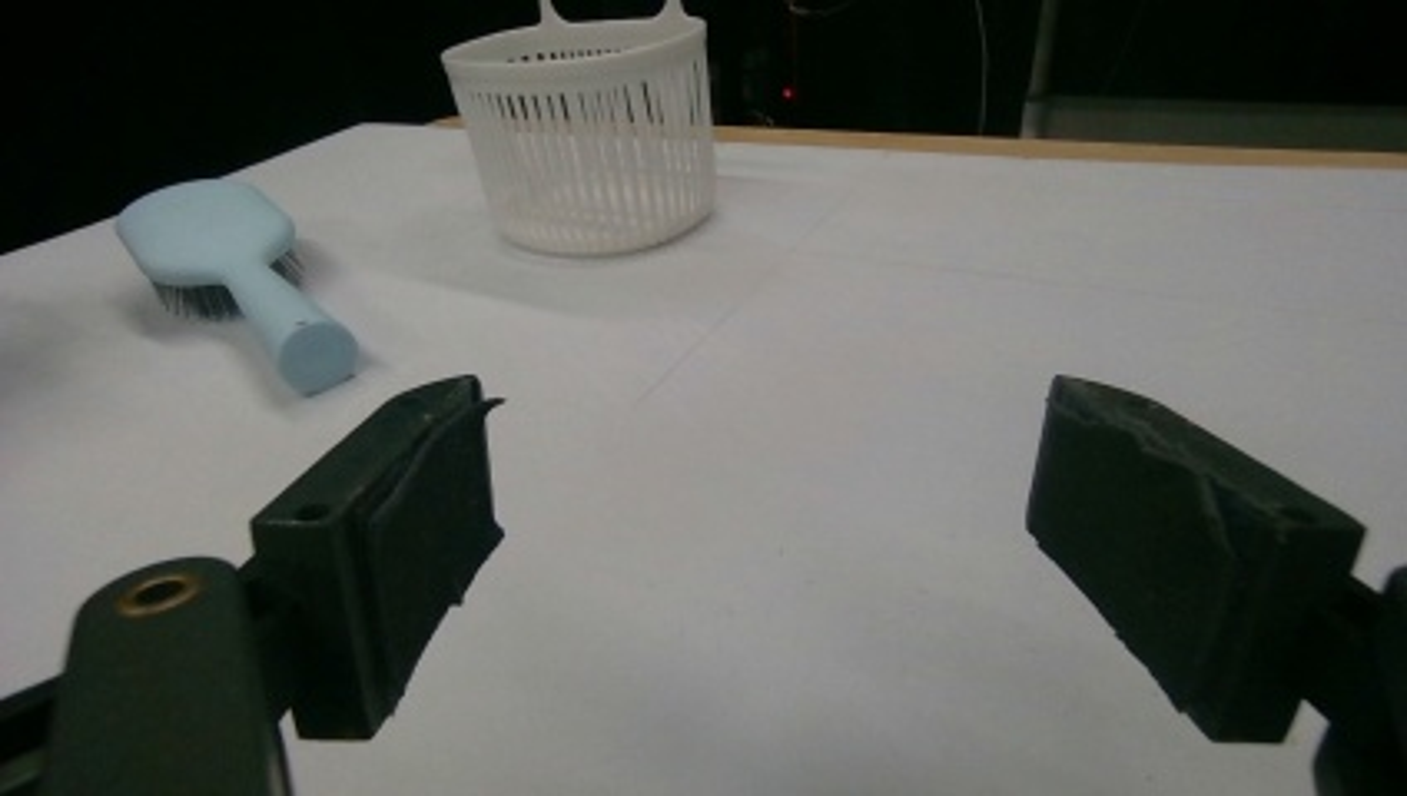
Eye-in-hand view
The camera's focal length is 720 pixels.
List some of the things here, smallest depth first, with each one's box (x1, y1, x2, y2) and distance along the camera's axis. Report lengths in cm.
- white plastic basket: [441, 0, 717, 255]; 32.1 cm
- light blue hairbrush: [116, 179, 358, 395]; 33.9 cm

